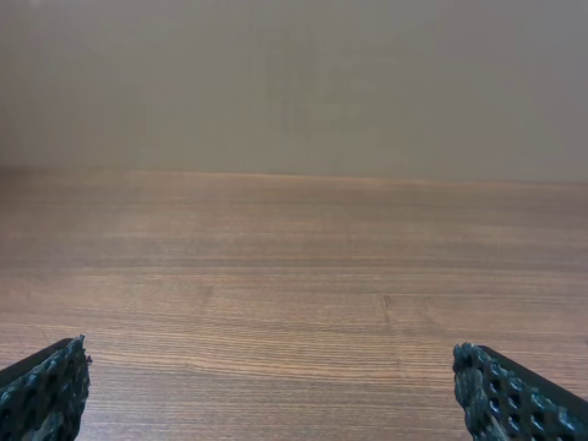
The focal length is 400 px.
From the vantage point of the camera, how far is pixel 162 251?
440 mm

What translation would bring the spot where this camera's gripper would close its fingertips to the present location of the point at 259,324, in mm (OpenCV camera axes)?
(-27, 57, 252)

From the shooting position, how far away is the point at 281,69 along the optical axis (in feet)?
1.84

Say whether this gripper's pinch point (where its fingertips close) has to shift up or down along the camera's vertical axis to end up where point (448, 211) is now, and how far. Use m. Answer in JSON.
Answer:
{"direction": "up", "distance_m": 0.046}

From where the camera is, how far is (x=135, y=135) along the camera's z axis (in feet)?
2.02

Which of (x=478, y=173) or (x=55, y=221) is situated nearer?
(x=55, y=221)

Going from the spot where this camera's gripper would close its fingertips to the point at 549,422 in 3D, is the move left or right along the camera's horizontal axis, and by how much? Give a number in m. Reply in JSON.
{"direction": "right", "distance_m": 0.049}

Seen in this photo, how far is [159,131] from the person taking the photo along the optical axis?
0.61 m

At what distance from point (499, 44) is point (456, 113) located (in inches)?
3.95

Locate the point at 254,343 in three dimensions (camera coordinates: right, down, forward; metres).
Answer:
(-0.033, 0.102, 0.327)

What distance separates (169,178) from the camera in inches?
24.23

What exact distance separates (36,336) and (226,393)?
0.579 feet

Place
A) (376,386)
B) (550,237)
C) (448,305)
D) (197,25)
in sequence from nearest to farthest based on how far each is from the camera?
(376,386) → (448,305) → (550,237) → (197,25)

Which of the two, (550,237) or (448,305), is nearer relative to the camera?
(448,305)

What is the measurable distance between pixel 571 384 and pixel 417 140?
39.2cm

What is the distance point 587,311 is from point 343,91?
0.39 metres

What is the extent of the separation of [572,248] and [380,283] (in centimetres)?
24.9

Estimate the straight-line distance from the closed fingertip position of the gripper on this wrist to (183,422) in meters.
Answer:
0.21

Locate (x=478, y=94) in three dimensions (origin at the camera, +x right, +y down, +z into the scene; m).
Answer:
(0.262, -0.179, 0.573)

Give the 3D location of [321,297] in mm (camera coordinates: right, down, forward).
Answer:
(26, 73, 380)

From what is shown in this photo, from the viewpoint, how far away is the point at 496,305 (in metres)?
0.38

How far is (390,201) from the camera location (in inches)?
22.15

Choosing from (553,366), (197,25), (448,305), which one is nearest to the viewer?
(553,366)

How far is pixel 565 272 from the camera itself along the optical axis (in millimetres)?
425

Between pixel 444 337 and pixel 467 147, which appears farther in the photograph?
pixel 467 147

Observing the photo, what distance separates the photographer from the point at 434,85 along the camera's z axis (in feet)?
1.86

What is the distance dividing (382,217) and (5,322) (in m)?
0.42
